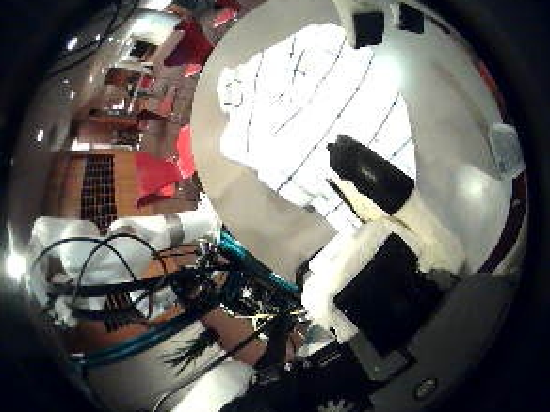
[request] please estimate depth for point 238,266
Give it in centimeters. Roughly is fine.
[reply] Around 47 centimeters.
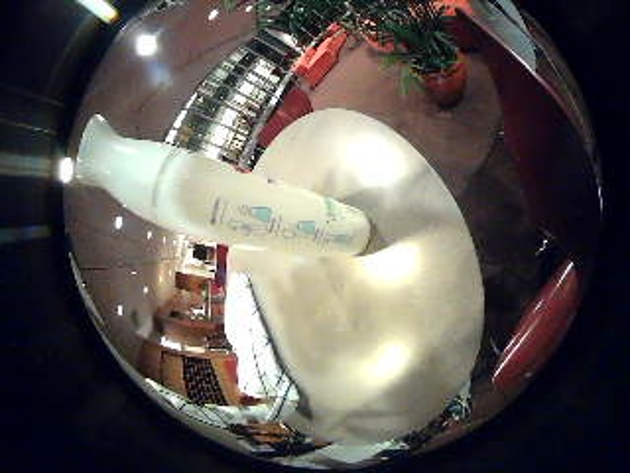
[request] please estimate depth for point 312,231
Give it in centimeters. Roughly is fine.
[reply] Around 10 centimeters.
